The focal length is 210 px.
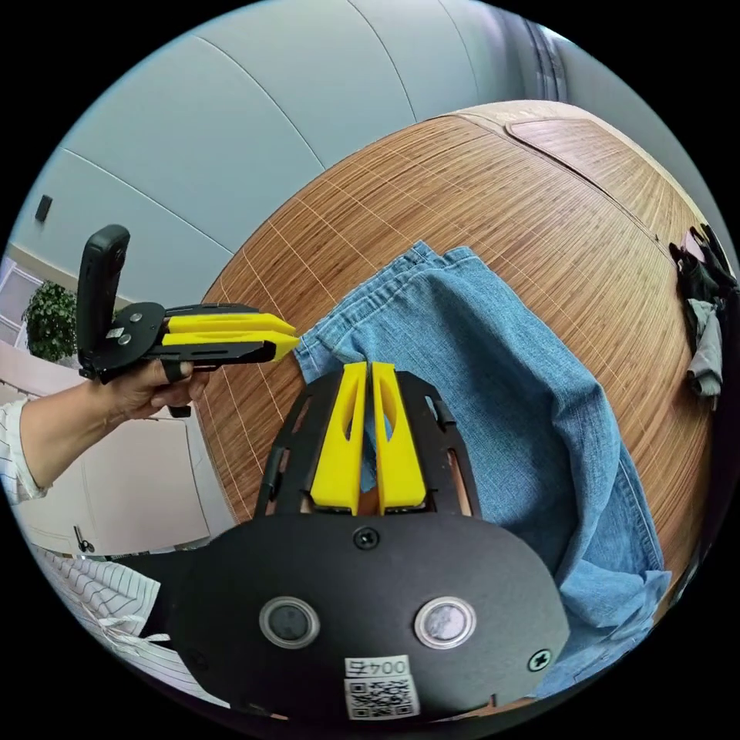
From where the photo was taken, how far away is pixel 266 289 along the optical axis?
311 millimetres

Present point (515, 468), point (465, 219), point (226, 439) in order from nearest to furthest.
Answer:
point (515, 468) → point (465, 219) → point (226, 439)

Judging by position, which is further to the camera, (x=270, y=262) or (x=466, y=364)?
(x=270, y=262)

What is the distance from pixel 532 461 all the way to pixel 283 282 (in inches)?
15.90

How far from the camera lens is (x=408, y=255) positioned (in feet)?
0.799

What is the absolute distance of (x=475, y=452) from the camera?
197 millimetres

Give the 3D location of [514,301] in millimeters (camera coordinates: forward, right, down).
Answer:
(206, 164, -85)

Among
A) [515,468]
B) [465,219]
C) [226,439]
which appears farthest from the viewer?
[226,439]

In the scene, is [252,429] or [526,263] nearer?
[526,263]

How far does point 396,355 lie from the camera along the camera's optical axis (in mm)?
236

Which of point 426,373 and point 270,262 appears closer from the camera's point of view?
point 426,373

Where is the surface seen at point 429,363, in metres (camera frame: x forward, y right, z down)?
(0.225, 0.062, -0.013)

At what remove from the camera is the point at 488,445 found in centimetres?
19.5

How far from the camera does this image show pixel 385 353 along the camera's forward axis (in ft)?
0.785

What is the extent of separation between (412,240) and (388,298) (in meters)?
0.098

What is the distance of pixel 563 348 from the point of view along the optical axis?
179mm

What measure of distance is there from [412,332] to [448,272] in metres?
0.085

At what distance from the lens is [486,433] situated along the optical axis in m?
0.198

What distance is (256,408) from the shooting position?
288 mm

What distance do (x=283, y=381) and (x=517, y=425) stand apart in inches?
11.35

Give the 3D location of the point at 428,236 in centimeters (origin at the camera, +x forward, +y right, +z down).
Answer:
(25.1, 7.7, -18.9)

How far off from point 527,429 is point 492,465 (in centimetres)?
5.3

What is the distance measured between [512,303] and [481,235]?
0.114 meters
